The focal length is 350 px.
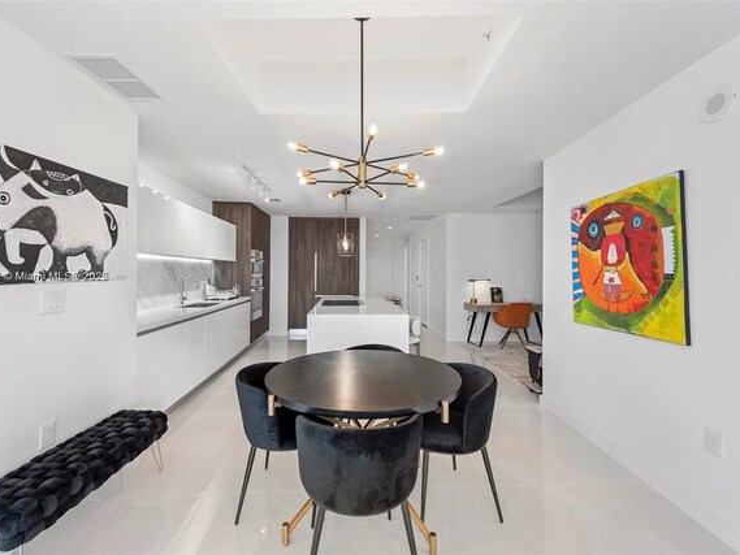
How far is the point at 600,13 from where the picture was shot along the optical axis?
165 cm

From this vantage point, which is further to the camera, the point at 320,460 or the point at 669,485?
the point at 669,485

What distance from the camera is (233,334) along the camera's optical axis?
4863mm

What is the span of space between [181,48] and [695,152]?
9.55 feet

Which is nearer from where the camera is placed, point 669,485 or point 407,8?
point 407,8

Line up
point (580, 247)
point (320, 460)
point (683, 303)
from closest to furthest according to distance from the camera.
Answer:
point (320, 460)
point (683, 303)
point (580, 247)

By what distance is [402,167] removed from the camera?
2613 millimetres

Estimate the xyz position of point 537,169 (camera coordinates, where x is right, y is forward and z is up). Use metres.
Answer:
(1.89, 4.08, 1.22)

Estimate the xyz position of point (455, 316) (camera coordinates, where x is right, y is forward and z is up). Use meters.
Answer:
(1.68, 7.08, -0.77)

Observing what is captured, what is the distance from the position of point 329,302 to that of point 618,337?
3468 mm

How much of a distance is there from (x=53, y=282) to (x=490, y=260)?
6663mm

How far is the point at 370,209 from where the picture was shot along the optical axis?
21.3 ft

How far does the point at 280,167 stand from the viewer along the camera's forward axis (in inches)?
154

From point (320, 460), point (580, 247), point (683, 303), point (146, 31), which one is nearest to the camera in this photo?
point (320, 460)

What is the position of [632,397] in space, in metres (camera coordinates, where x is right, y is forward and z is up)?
(1.82, 2.53, -0.83)

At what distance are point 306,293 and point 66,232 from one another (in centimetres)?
550

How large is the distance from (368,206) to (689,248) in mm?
4581

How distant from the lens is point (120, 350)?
242 centimetres

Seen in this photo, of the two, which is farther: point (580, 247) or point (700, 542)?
point (580, 247)

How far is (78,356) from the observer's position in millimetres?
2060

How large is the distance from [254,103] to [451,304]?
216 inches

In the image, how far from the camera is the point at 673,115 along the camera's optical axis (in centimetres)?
222

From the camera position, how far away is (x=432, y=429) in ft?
6.53
